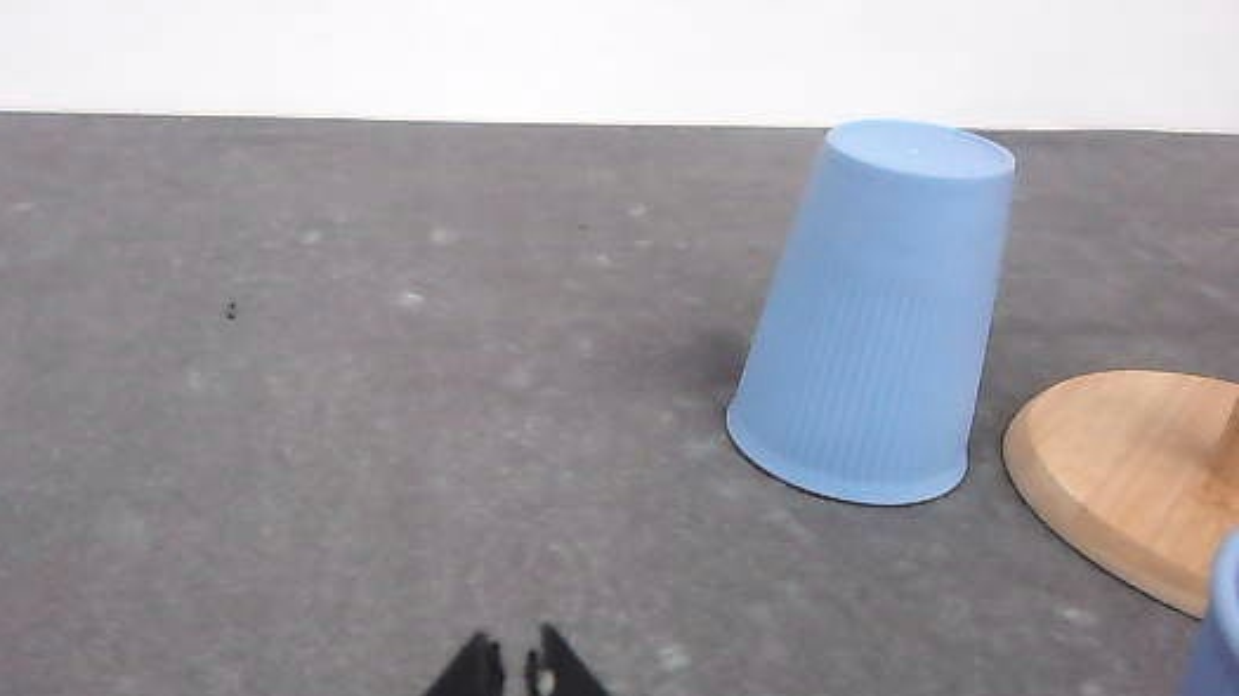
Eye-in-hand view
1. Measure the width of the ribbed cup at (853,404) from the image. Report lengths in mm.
Side to side, the width of the ribbed cup at (853,404) is about 69 mm.
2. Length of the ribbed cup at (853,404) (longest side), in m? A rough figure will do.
In the real world, the longest dimension of the ribbed cup at (853,404) is about 0.12 m.
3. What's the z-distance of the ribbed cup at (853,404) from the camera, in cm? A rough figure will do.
Along the camera's viewing axis, the ribbed cup at (853,404) is 35 cm out.
